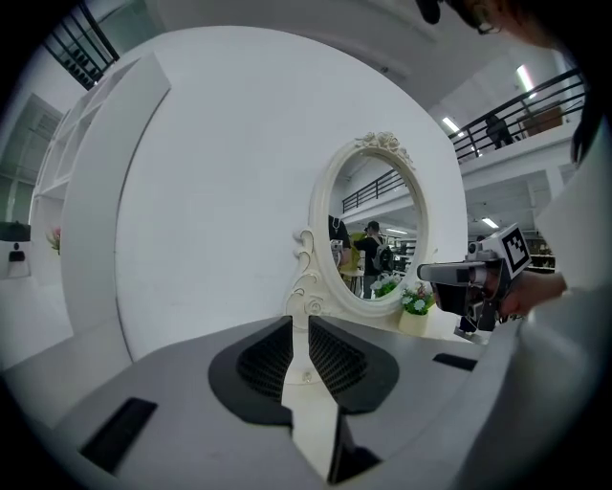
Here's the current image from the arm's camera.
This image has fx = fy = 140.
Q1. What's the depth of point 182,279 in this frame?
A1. 38.8 cm

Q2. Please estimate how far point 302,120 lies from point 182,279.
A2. 70.3 cm

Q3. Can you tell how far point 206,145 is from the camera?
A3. 39.1 cm

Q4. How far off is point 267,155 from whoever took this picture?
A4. 42.3 cm

